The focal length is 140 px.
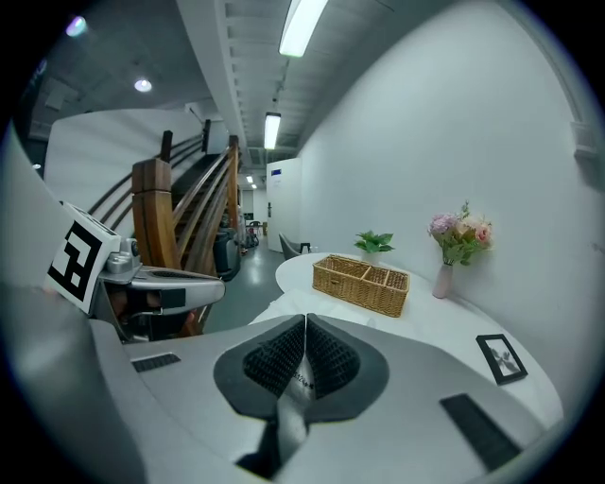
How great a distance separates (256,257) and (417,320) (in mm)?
3103

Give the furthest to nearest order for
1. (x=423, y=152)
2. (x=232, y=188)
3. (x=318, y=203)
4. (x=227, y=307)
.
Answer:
(x=232, y=188) → (x=318, y=203) → (x=227, y=307) → (x=423, y=152)

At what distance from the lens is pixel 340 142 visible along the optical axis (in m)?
1.181

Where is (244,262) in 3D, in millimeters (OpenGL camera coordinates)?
(-1258, -369, -2816)

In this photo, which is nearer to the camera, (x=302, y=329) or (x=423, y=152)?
(x=302, y=329)

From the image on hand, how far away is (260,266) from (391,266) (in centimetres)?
238.4

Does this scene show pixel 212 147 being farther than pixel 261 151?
Yes

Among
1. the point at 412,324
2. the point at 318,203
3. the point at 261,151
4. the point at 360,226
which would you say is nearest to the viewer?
the point at 412,324

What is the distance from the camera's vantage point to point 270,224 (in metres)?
3.264

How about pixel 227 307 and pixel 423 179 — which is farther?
pixel 227 307

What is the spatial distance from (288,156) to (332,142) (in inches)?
92.25

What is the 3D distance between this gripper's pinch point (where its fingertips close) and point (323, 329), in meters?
0.030

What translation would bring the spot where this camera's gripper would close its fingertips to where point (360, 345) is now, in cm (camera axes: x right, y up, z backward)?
(3.4, 0.4, 4.8)

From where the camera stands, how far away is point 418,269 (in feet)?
1.904

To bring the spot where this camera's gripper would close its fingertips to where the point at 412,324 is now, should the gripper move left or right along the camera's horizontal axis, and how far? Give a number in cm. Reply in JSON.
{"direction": "right", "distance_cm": 30.2}

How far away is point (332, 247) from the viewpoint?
152.7 cm

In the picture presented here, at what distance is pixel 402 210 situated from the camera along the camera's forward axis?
66.0 cm

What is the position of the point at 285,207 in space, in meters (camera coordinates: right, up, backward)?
(-0.406, 0.781, -2.947)

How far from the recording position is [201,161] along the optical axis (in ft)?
11.691

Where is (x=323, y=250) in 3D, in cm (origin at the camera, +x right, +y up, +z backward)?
(22.8, -6.9, -174.9)

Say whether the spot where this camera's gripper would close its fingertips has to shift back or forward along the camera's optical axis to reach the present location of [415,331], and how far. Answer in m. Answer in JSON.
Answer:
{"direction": "forward", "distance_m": 0.178}

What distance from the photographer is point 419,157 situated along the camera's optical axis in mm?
508

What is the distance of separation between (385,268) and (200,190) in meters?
1.796

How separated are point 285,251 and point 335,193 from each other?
2.541 ft

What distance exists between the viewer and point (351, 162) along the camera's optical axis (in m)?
1.064

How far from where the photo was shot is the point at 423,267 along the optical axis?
1.820 ft

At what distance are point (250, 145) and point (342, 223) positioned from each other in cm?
318.8
